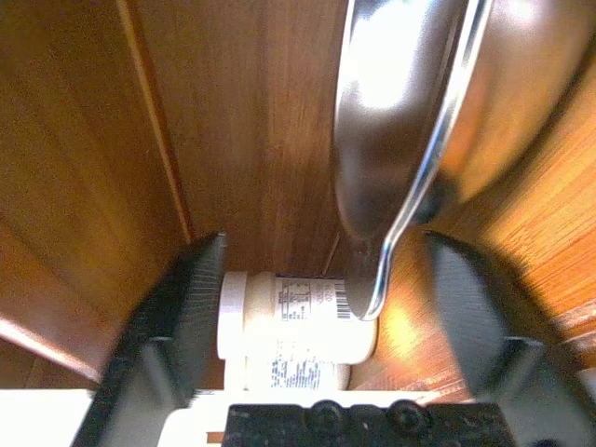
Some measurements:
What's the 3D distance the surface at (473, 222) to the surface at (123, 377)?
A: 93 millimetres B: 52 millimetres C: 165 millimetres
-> A
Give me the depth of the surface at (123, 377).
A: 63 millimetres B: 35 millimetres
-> A
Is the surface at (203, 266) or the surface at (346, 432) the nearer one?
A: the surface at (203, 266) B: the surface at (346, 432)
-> B
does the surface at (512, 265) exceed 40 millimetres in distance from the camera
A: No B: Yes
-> B
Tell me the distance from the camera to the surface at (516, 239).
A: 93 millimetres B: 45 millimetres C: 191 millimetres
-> A
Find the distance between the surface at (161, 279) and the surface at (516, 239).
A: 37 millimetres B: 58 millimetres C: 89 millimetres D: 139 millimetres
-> C
